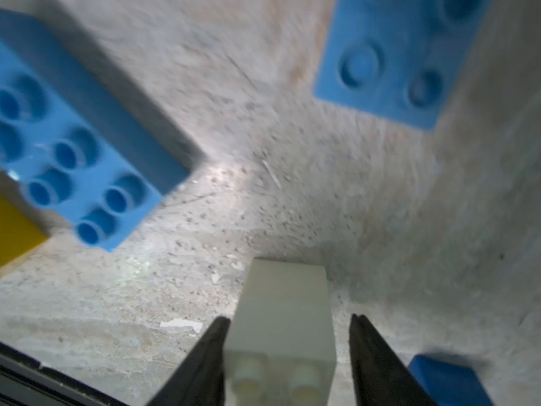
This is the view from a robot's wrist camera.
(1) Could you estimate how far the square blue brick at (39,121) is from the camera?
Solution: 0.064 meters
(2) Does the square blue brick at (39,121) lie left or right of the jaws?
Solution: left
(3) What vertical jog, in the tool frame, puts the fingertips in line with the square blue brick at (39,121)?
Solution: up: 0.076 meters
